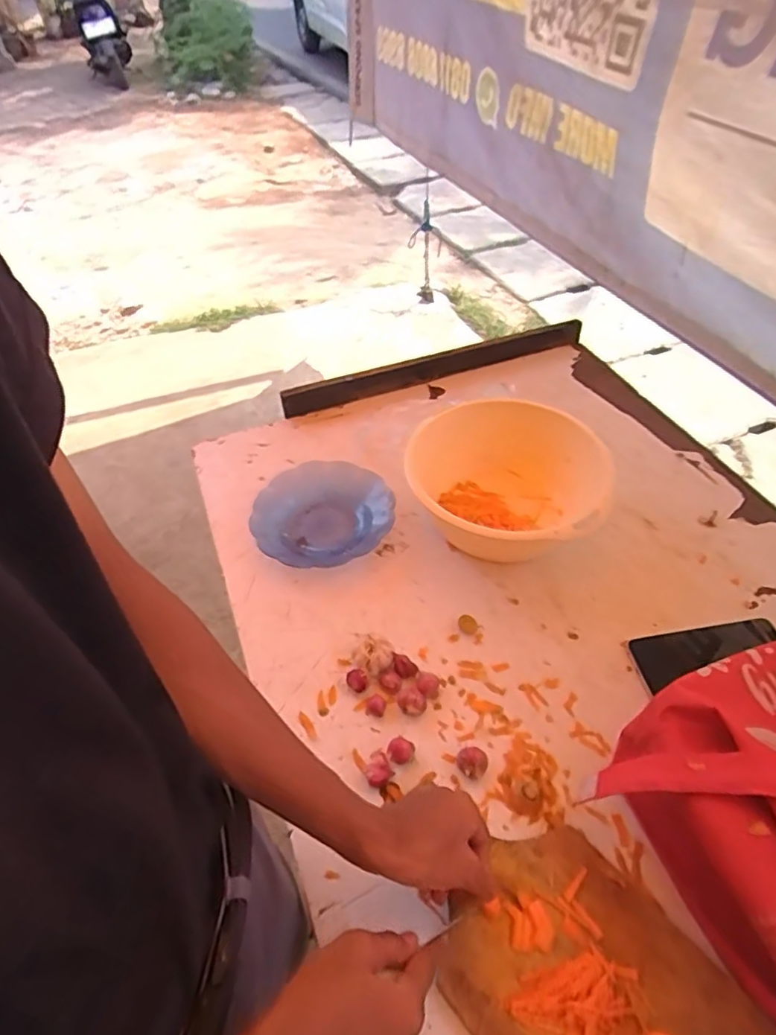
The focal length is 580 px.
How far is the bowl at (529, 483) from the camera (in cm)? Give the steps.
Edge pixels: (406, 478), (614, 478)
Actual span ≈ 26.6 cm
Apparent span = 614 − 406 = 208 px
Distance from the camera = focal length × actual span ÷ apparent span = 580 × 26.6 ÷ 208 = 74.2 cm
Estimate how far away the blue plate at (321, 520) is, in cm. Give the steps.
Edge pixels: (250, 515), (395, 515)
Actual span ≈ 19.1 cm
Apparent span = 395 − 250 = 145 px
Distance from the camera = focal length × actual span ÷ apparent span = 580 × 19.1 ÷ 145 = 76.4 cm
